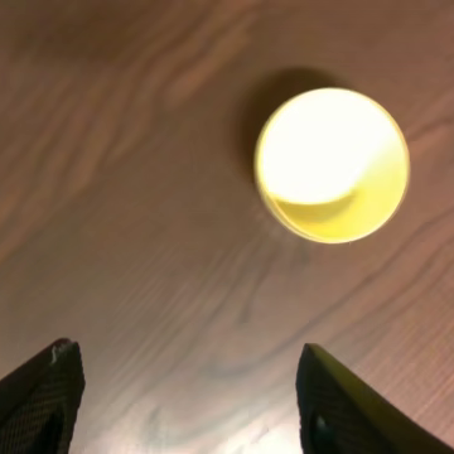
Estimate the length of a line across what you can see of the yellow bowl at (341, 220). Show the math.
Actual size: about 12.9 cm
Edge pixels: (332, 88), (332, 242)
Apparent size = 242 - 88 = 154 px
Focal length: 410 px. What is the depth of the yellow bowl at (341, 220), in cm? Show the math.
Distance from the camera = focal length * actual size / apparent size = 410 * 12.9 / 154 = 34.3 cm
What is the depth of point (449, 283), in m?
0.368
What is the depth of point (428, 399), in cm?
36.5
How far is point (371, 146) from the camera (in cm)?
34.9
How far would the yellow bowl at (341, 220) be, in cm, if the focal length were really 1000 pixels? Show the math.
Distance from the camera = focal length * actual size / apparent size = 1000 * 12.9 / 154 = 83.8 cm
